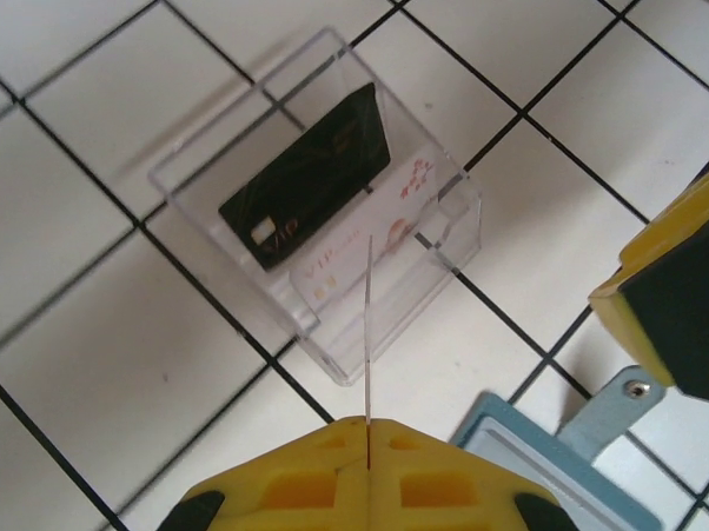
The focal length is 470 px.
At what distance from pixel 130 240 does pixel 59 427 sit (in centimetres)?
9.5

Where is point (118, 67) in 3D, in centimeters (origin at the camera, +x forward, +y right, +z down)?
(26.4, -13.3, -11.2)

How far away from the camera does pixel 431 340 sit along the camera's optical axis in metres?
0.238

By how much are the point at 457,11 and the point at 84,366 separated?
29.0cm

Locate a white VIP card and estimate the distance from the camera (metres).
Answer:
(379, 230), 0.215 metres

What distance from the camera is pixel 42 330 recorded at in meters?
0.228

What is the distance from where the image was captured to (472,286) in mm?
246

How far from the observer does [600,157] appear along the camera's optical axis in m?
0.268

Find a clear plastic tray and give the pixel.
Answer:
(451, 243)

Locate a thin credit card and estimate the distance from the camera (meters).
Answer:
(369,330), 0.235 meters

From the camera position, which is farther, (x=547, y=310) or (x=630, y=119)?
(x=630, y=119)

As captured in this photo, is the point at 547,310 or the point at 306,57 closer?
the point at 547,310

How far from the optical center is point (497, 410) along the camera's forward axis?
22.8cm

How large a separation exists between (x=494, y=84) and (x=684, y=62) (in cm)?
12.5

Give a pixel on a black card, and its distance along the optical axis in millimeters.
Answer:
[309,177], 204 millimeters

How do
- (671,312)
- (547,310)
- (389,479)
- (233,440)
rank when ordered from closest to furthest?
(389,479)
(671,312)
(233,440)
(547,310)

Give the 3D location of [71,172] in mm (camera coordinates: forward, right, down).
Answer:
(248, -151, -49)

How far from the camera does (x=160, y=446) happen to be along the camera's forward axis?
219 mm

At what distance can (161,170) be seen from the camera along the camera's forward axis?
0.252 meters

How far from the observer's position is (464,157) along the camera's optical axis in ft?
0.864

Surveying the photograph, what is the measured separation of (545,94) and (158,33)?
23.0cm
